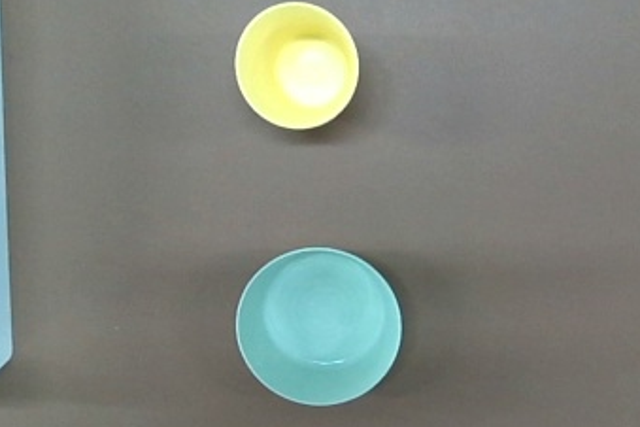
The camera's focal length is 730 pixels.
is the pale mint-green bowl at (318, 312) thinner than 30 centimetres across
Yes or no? Yes.
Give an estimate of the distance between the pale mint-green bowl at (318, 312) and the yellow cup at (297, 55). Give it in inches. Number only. 7.7
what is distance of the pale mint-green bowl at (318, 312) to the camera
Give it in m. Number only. 0.579
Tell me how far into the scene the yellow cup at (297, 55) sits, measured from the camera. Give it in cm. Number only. 53.1
